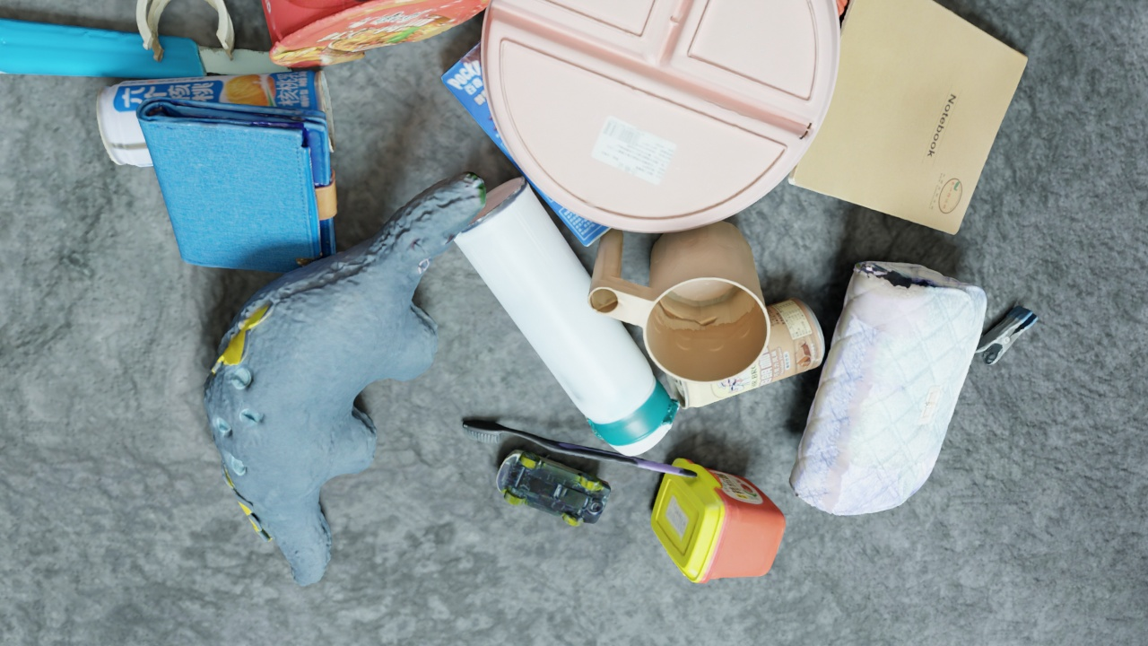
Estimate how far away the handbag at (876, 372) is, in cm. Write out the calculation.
Opposite edges: (922, 265), (842, 516)
True size: about 20.7 cm
Size in the image = sqrt((922 - 842)^2 + (516 - 265)^2) = 263 px
Focal length: about 820 px
Distance from the camera = focal length * true size / size in the image = 820 * 20.7 / 263 = 64.5 cm
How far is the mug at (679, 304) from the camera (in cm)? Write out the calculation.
Opposite edges: (589, 302), (764, 302)
True size: about 12.5 cm
Size in the image = 764 - 589 = 175 px
Distance from the camera = focal length * true size / size in the image = 820 * 12.5 / 175 = 58.6 cm
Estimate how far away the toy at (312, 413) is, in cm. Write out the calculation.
Opposite edges: (473, 173), (280, 551)
True size: about 29.1 cm
Size in the image = sqrt((473 - 280)^2 + (551 - 173)^2) = 424 px
Distance from the camera = focal length * true size / size in the image = 820 * 29.1 / 424 = 56.3 cm
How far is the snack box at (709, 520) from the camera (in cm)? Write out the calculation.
Opposite edges: (650, 521), (785, 521)
True size: about 10.9 cm
Size in the image = 785 - 650 = 135 px
Distance from the camera = focal length * true size / size in the image = 820 * 10.9 / 135 = 66.2 cm
